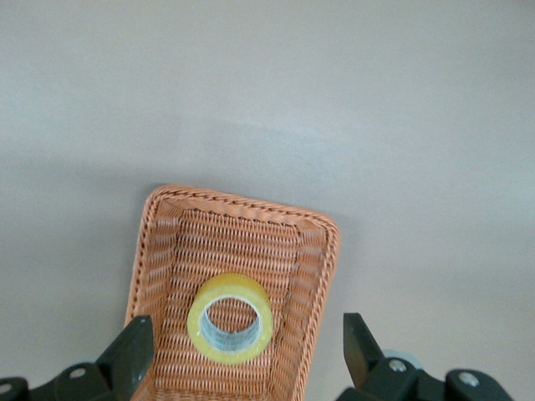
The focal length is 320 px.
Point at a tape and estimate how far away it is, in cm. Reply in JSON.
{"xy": [236, 347], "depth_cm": 43.5}
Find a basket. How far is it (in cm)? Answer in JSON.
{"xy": [199, 234], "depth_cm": 44.4}
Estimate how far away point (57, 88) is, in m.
0.407
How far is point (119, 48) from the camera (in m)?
0.408
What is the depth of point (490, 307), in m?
0.503
